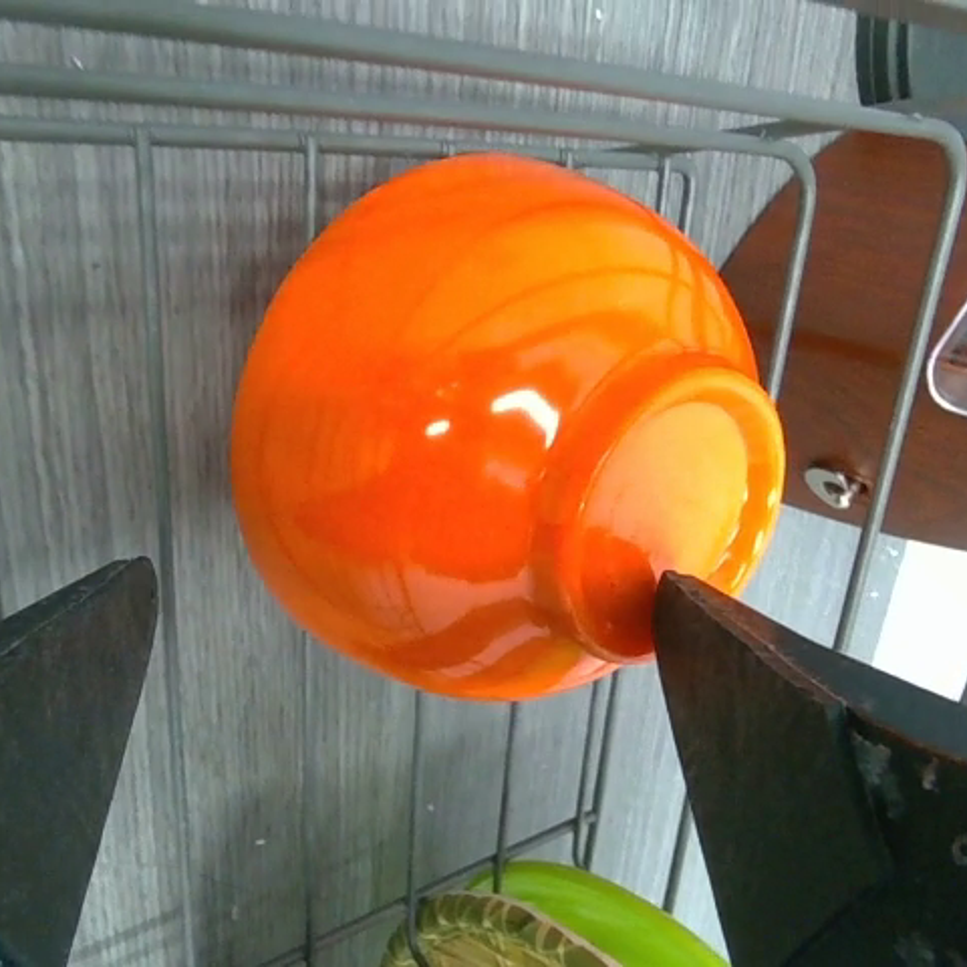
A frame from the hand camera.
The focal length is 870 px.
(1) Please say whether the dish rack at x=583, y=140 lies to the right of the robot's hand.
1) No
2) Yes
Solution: 2
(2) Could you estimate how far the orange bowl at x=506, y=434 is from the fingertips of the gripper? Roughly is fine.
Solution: 4 cm
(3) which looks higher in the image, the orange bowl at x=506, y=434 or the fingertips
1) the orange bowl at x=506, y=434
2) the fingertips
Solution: 1
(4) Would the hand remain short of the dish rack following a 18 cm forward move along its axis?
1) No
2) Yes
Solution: 1
